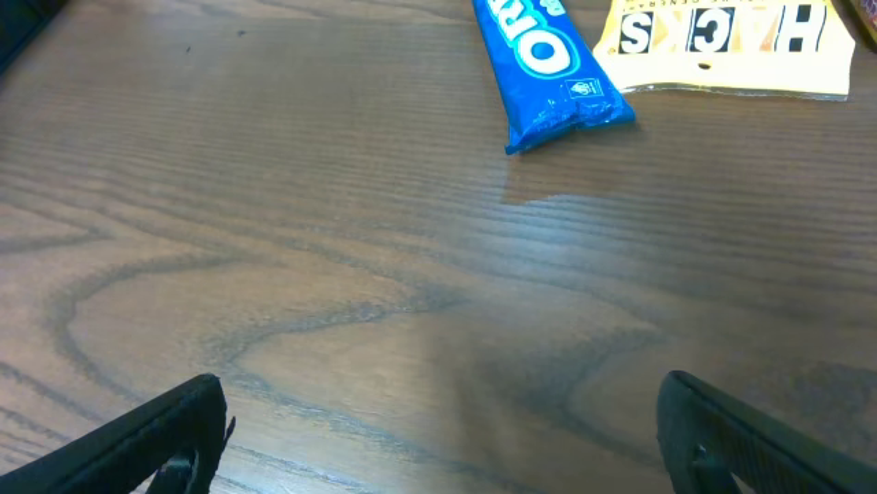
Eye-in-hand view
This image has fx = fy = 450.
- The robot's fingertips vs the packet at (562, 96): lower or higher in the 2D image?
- The robot's fingertips are lower in the 2D image.
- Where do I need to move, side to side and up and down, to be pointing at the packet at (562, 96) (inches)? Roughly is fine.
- 2in to the right and 2in up, roughly.
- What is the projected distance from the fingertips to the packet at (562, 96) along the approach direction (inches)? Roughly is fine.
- 5in or so.
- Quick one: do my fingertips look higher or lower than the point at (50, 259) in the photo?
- The fingertips are lower in the photo.
